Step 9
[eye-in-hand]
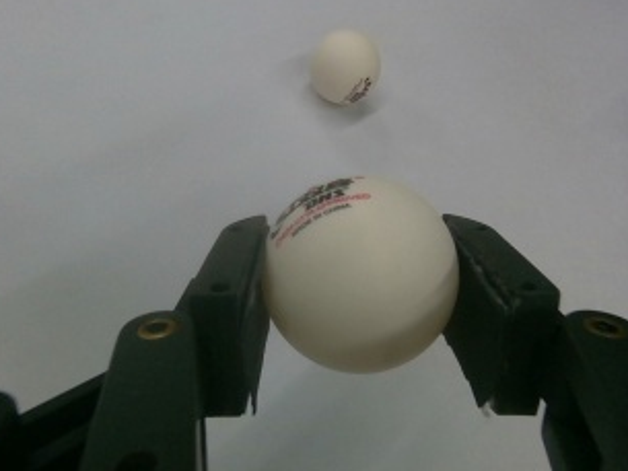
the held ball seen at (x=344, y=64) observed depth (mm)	235
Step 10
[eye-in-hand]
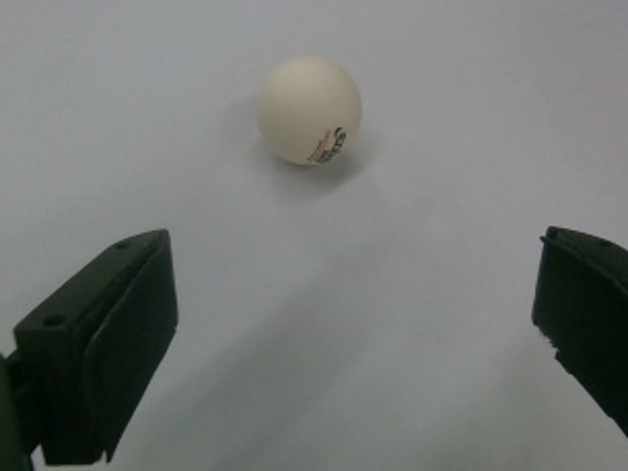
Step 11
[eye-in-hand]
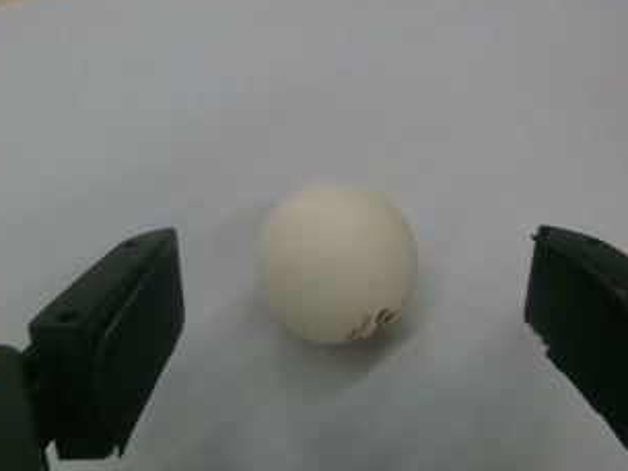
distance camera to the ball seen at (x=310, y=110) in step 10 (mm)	154
